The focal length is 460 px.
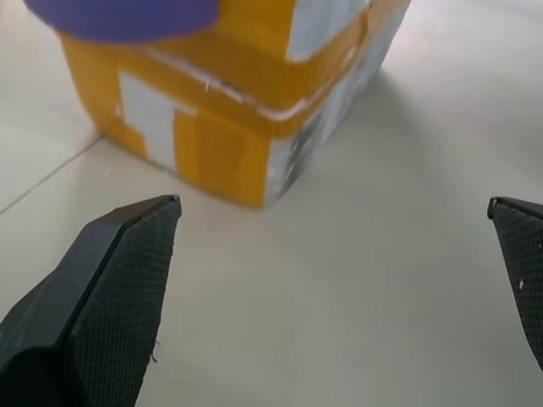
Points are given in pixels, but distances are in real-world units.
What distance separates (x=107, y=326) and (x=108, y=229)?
0.055ft

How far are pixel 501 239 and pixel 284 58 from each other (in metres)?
0.11

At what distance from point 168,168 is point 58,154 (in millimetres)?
75

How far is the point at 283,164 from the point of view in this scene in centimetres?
25.8

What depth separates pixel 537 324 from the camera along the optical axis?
83 mm

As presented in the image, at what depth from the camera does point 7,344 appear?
0.06m

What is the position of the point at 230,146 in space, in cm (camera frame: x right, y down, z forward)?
(-2.2, -3.1, 25.1)

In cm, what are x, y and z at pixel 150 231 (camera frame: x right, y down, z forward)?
(-2.2, 0.5, 8.6)

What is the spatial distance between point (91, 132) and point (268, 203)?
135 mm

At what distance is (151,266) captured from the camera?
87 mm

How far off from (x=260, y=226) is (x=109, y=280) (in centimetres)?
22.1

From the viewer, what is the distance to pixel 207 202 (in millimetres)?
294

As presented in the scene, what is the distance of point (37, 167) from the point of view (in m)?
0.30

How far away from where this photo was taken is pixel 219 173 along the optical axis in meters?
0.28

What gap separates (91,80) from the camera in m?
0.28

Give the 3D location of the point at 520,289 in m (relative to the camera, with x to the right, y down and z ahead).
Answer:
(0.050, 0.017, 0.089)

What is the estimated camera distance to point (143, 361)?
0.08m

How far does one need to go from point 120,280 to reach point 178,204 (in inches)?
1.34
